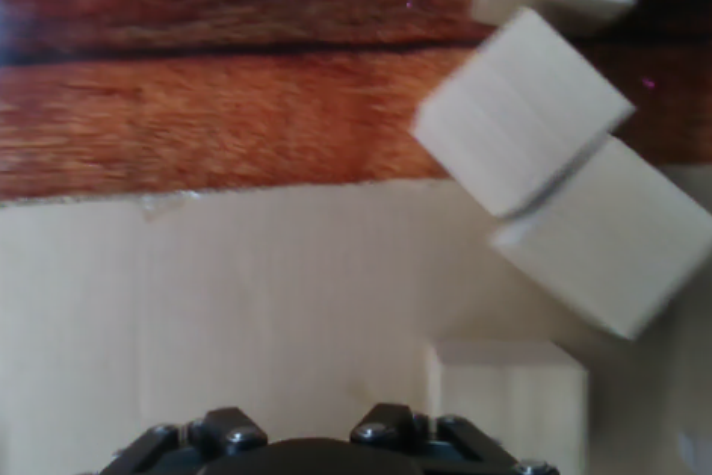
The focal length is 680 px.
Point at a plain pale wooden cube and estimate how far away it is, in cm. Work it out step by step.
Position in the image: (525, 105)
Opposite edges: (455, 176), (579, 56)
Size in pixels = √((579 − 455)² + (176 − 56)²) = 173 px
Physical size ≈ 7.5 cm
Distance = focal length × physical size ÷ size in pixels = 680 × 7.5 ÷ 173 = 29.5 cm
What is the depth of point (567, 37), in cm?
33.9
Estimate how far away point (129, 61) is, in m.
0.359
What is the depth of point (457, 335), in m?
0.341
